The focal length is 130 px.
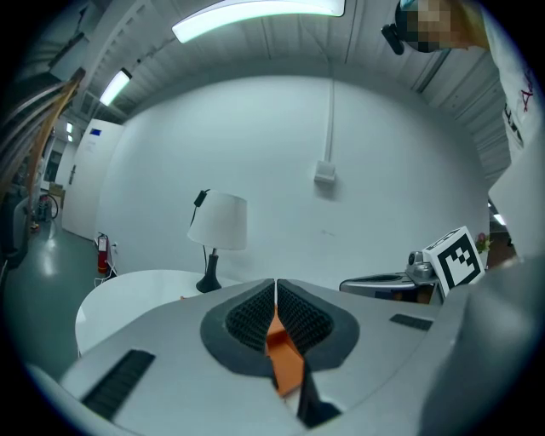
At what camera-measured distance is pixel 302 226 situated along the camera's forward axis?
564 millimetres

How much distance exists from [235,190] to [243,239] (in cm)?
30.6

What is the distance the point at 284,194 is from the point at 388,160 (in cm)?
61.5

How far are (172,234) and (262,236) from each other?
1.897ft

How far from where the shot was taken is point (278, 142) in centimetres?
63.0

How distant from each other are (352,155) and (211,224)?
27.84 inches

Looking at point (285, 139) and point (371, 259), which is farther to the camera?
point (285, 139)

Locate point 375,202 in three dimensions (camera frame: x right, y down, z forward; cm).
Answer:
(48.6, -6.7, 52.6)

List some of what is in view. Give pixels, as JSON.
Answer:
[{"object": "orange box", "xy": [285, 362]}]

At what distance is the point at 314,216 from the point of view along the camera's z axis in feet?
1.842

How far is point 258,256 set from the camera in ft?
1.888

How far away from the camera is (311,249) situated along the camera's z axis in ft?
1.791

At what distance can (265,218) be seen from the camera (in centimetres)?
59.2

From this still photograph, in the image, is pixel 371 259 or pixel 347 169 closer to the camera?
pixel 371 259

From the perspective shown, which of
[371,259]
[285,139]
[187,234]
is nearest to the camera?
[187,234]

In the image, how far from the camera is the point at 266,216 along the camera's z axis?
1.941 feet

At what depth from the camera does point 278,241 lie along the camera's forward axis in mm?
572

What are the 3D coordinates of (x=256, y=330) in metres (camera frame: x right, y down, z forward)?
(-0.013, 0.083, 0.075)
